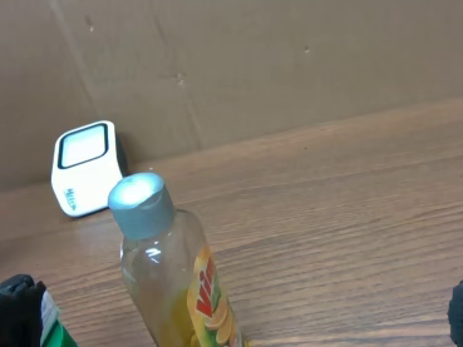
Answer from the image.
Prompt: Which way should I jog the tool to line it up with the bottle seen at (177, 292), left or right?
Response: I'd say left.

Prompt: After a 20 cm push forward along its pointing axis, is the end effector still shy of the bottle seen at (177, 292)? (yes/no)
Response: No.

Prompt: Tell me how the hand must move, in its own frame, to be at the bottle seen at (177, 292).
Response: You'd move 4.4 cm to the left, 9.2 cm down and 9.7 cm forward.

